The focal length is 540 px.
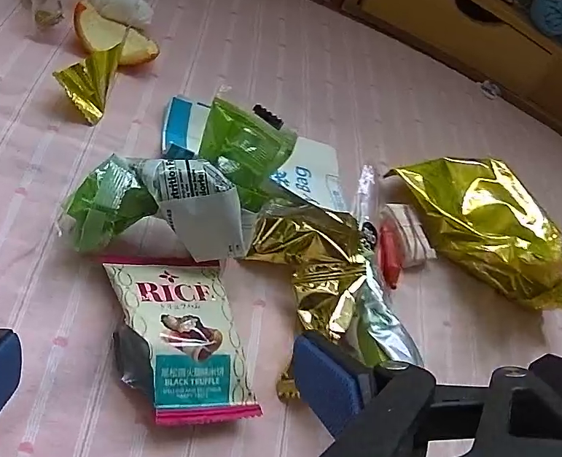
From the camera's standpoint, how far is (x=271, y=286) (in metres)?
0.283

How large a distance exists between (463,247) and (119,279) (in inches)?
9.02

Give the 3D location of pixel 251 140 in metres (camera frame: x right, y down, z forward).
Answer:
(-0.013, -0.040, 0.249)

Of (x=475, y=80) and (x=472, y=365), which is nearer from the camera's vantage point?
(x=472, y=365)

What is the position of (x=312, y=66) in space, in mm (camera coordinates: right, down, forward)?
(29, -131, 432)

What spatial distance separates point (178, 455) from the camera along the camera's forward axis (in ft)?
0.701

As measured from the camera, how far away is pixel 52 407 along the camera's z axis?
0.199 meters

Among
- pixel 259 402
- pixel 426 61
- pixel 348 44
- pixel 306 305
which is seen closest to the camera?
pixel 259 402

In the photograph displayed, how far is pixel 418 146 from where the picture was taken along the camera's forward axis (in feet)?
1.421

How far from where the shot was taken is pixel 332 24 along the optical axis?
0.497m

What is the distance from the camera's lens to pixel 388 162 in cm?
39.9

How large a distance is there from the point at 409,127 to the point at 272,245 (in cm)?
22.0

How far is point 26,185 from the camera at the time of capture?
25.0 centimetres

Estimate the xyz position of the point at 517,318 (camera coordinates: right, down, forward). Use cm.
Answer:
(17.6, 6.5, 36.9)

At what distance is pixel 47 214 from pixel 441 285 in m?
0.246

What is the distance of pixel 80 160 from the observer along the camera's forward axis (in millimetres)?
273

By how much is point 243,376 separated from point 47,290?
95 millimetres

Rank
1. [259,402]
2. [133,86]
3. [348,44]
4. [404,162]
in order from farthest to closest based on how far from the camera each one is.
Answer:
[348,44] > [404,162] > [133,86] > [259,402]

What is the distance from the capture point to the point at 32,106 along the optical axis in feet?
0.915

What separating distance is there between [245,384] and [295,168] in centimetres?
15.3

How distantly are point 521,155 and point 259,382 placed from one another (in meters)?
0.403

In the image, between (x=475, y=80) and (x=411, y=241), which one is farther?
(x=475, y=80)

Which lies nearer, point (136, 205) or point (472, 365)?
point (136, 205)
